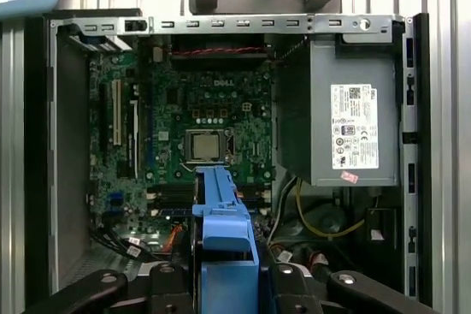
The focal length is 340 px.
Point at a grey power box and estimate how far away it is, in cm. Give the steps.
Position in the image: (338, 119)
Edges: (337, 186), (339, 52)
Size in the image = √((339 − 337)² + (186 − 52)²) = 134 px
Actual size ≈ 12.2 cm
Distance = focal length × actual size / size in the image = 340 × 12.2 / 134 = 31.0 cm
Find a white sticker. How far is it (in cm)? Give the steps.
Position in the image: (354, 102)
Edges: (353, 85), (355, 168)
Size in the image = √((355 − 353)² + (168 − 85)²) = 83 px
Actual size ≈ 7.7 cm
Distance = focal length × actual size / size in the image = 340 × 7.7 / 83 = 31.5 cm
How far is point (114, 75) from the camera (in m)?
0.454
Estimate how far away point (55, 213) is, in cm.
30.2
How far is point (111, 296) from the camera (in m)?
0.098
